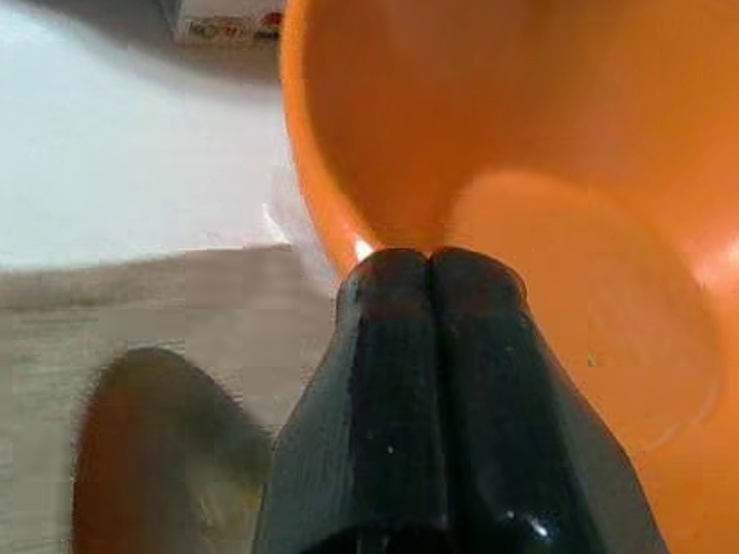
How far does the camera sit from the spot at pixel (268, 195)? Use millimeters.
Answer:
193 mm.
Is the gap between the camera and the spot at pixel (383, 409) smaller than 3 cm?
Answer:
No.
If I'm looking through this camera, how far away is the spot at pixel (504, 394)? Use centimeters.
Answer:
6.5 cm.
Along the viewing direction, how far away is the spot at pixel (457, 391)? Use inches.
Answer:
2.7 in.
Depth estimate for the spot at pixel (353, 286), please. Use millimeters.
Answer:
93 mm.
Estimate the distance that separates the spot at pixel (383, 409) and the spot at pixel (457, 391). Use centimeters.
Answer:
0.8 cm.
